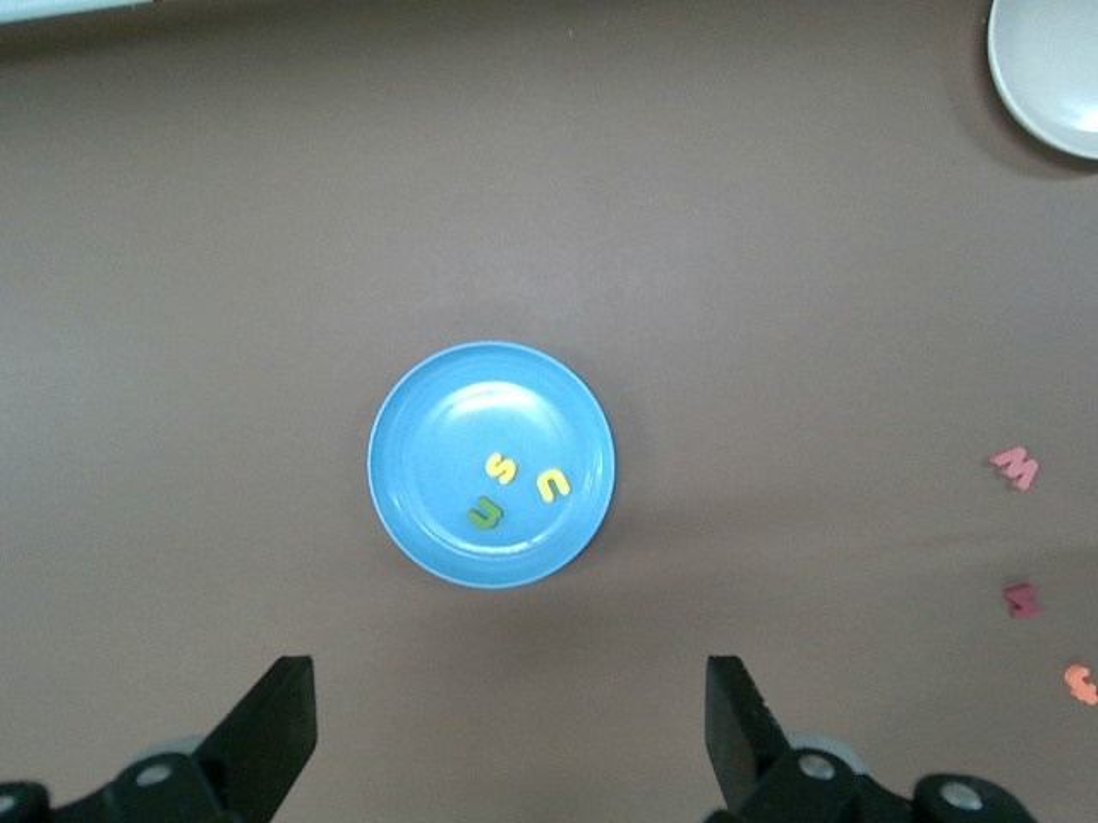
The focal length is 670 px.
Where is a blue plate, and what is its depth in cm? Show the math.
Position in the image: (489, 458)
Endpoints: (368, 464), (613, 464)
Size in the image = 613 - 368 = 245 px
True size: about 19.7 cm
Distance = focal length * true size / size in the image = 670 * 19.7 / 245 = 53.9 cm
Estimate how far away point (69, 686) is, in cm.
57.8
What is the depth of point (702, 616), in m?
0.554
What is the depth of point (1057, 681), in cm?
54.6
